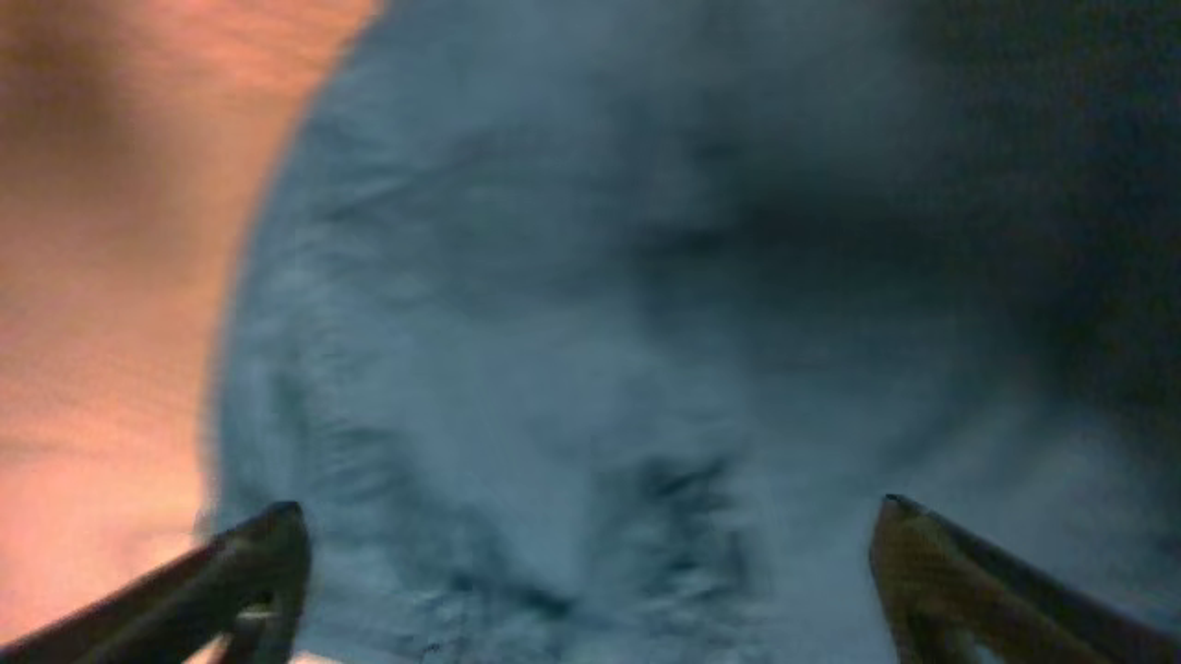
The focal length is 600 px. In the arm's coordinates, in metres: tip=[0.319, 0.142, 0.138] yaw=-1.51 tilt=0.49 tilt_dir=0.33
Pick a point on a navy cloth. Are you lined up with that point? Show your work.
Navy cloth: pixel (694, 284)
Spot straight below the gripper: (640, 433)
Gap right in the picture: about 0.022 m
Gap up in the picture: about 0.059 m
Picture right, in the arm's axes = (cos(yaw), sin(yaw)) = (cos(-1.51), sin(-1.51)) = (0.061, -0.998)
Picture up, in the arm's axes = (-sin(yaw), cos(yaw)) = (0.998, 0.061)
Move = gap right * picture right + gap up * picture up = 0.022 * (0.061, -0.998) + 0.059 * (0.998, 0.061) = (0.060, -0.018) m
New position = tip + move = (0.319, 0.142) + (0.060, -0.018) = (0.379, 0.124) m
Length of the move = sqrt(0.060^2 + (-0.018)^2) = 0.063 m
Lined up (within 0.02 m)? 0.063 >= 0.02, so no
